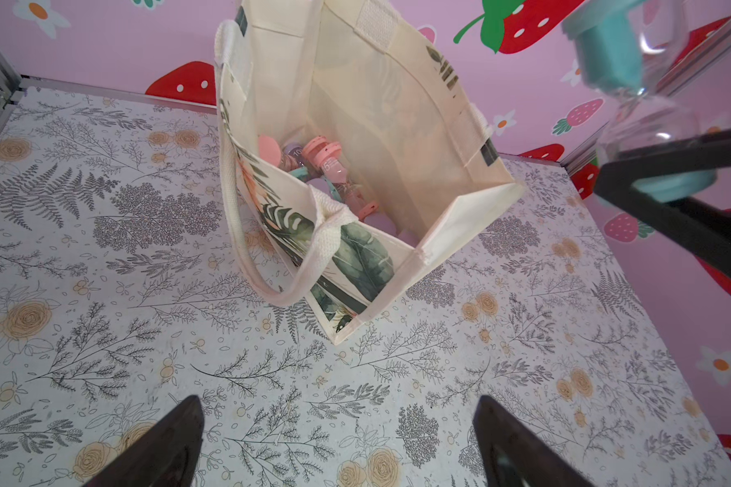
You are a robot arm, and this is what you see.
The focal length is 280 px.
forward TCP travel left to the canvas bag near (325, 67):
33.7 centimeters
shift to point the gripper at the canvas bag near (325, 67):
Left: 2.0 centimeters, up: 12.0 centimeters
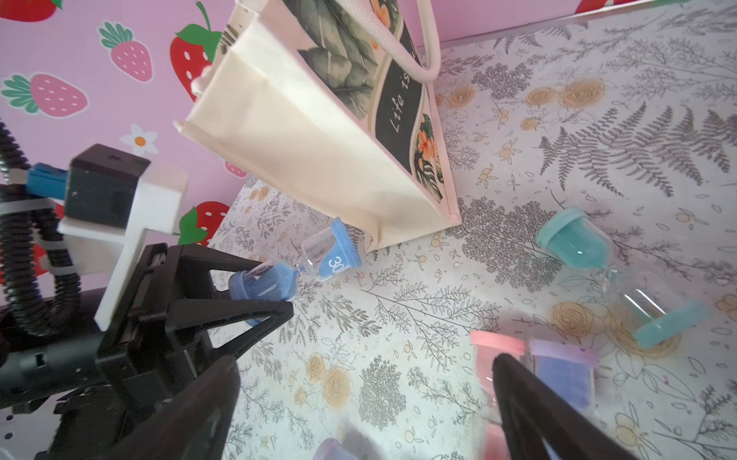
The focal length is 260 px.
forward TCP travel left to the cream canvas bag near (313, 110):
15.0 centimeters
shift to point the gripper at the cream canvas bag near (313, 110):
Left: 4.0 centimeters, up: 7.3 centimeters
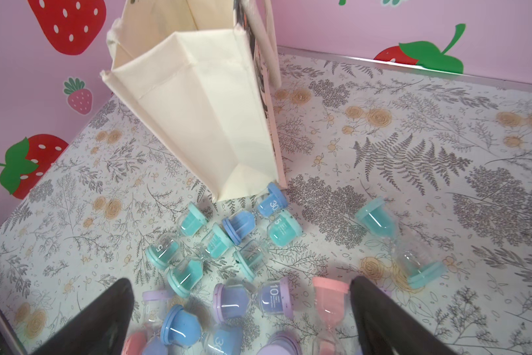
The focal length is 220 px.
forward TCP travel left to the cream canvas bag near (190, 41):
13.6 centimeters
shift to point the gripper at the cream canvas bag near (190, 41):
Left: 4.1 centimeters, up: 9.2 centimeters
